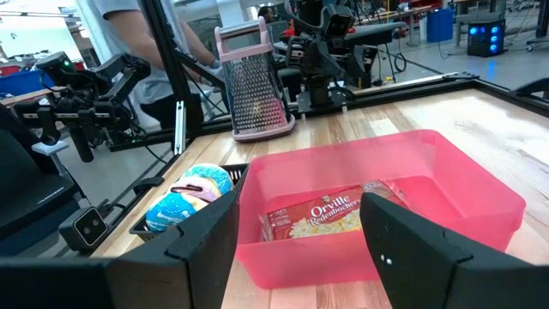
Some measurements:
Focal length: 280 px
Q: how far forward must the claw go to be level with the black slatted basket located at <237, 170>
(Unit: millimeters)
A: 298 millimeters
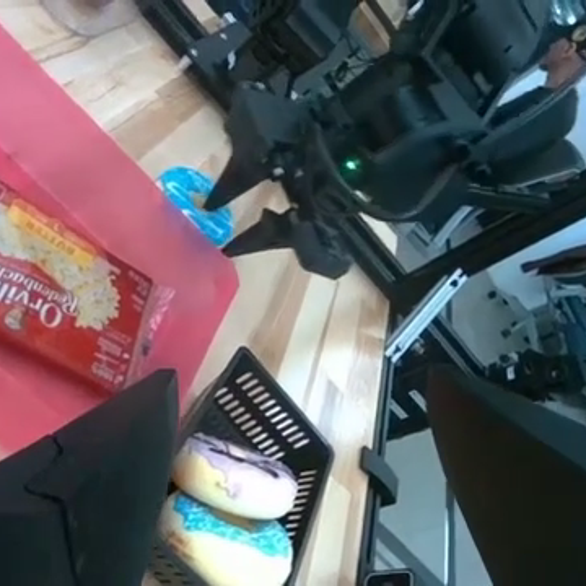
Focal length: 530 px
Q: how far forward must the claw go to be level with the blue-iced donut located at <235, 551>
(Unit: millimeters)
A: 122 millimeters
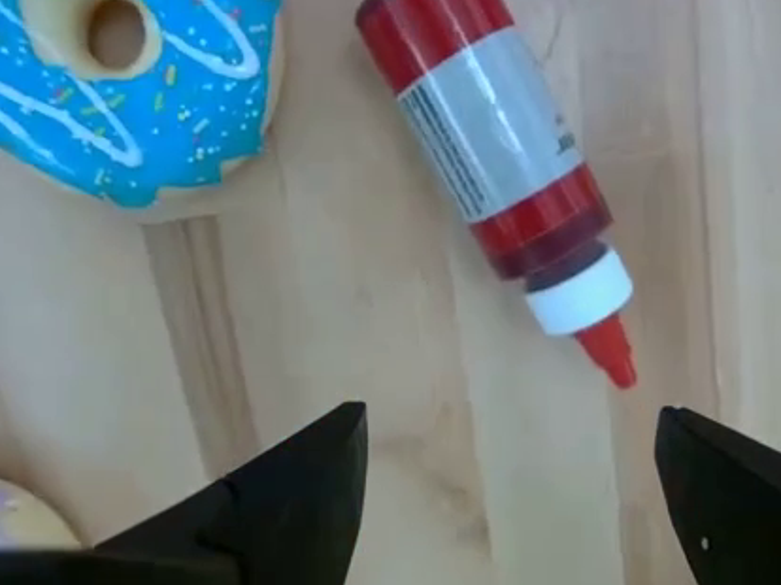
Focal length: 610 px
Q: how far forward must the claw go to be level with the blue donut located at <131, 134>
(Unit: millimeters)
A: 56 millimeters
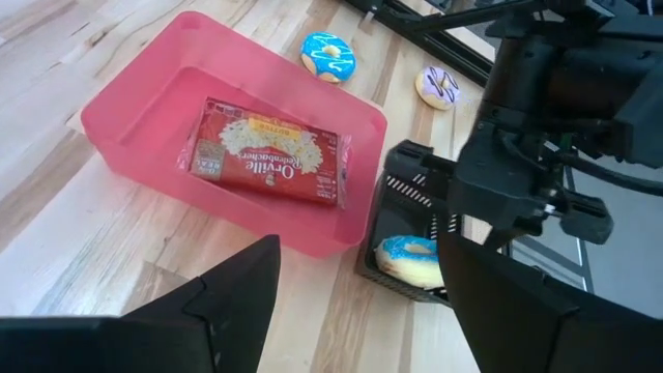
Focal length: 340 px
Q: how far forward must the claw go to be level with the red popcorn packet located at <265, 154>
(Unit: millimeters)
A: 262 millimeters
